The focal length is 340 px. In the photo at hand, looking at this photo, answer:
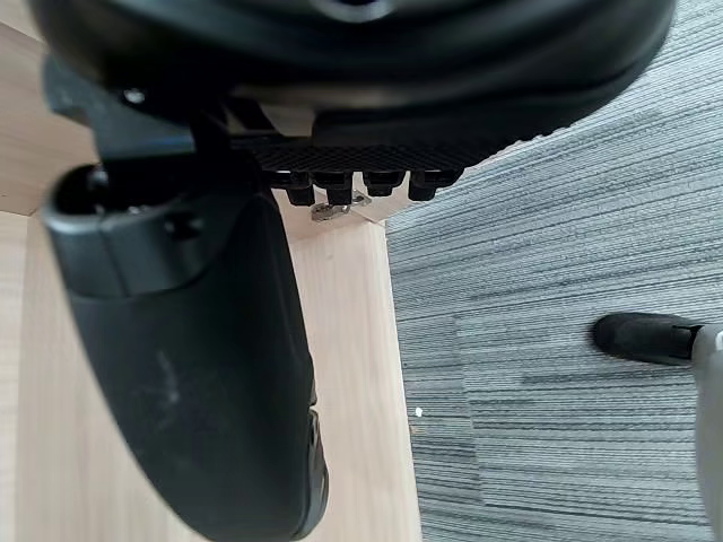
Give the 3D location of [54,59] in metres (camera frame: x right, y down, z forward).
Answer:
(-0.043, -0.029, 0.045)

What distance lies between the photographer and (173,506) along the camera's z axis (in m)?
0.07

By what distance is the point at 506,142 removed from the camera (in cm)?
7.0

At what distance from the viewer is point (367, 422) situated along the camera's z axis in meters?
0.61

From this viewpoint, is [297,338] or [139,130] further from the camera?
[297,338]

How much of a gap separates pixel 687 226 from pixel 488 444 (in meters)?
0.44

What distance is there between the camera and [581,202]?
1.752 feet

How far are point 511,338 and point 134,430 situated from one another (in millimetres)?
580

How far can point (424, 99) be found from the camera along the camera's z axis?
0.172 feet

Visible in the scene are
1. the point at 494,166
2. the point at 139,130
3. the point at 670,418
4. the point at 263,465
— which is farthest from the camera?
the point at 494,166

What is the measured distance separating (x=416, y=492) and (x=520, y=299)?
388 millimetres

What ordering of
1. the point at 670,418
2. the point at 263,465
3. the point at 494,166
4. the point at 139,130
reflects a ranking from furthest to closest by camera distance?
the point at 494,166 > the point at 670,418 > the point at 263,465 > the point at 139,130

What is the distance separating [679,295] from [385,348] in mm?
442

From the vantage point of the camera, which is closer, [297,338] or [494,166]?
[297,338]

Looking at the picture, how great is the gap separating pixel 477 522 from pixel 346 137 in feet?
2.24

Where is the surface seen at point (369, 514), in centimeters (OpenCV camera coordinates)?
(0.4, 41.6, 58.7)

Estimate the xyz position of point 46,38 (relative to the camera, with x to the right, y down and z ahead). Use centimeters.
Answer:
(-4.1, -3.0, 4.2)

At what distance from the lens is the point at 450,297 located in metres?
0.62

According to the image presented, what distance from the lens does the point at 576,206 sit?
0.54m

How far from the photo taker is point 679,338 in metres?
0.43

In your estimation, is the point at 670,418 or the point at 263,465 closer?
the point at 263,465

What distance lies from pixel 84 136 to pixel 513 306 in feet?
1.97

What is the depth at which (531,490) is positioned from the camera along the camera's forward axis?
1.723ft
